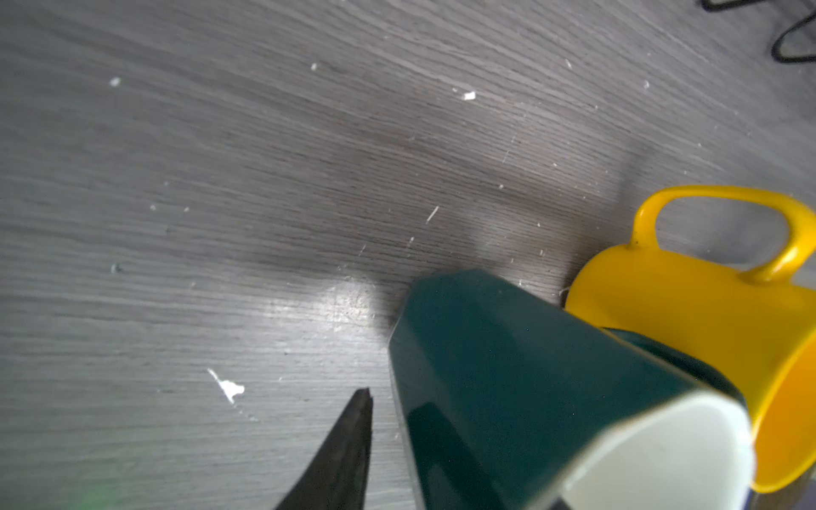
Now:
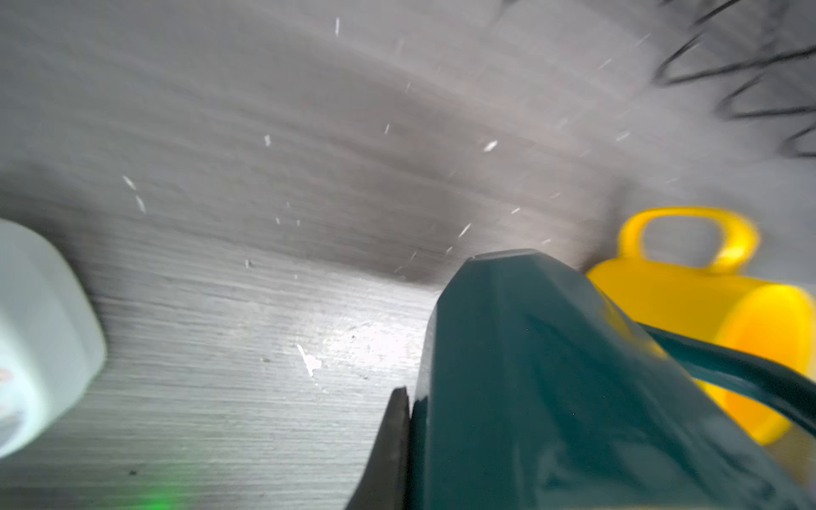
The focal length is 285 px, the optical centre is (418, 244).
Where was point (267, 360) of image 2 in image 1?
[166, 390]
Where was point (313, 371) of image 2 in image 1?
[233, 398]
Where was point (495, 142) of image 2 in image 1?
[474, 92]
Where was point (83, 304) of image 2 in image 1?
out of view
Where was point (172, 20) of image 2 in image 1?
out of view
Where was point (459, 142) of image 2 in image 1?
[423, 90]
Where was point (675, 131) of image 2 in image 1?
[711, 78]
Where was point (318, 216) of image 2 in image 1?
[218, 201]
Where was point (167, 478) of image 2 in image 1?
out of view
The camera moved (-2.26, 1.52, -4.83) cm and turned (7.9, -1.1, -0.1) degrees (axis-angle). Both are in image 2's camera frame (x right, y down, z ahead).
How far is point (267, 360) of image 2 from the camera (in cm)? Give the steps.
Same point in image 1: (166, 390)
Lens distortion: small, but non-square pixels can throw off triangulation
Depth ≈ 17.3 cm
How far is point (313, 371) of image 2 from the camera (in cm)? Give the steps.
Same point in image 1: (233, 398)
Lens distortion: small, but non-square pixels can throw off triangulation
Depth ≈ 18.1 cm
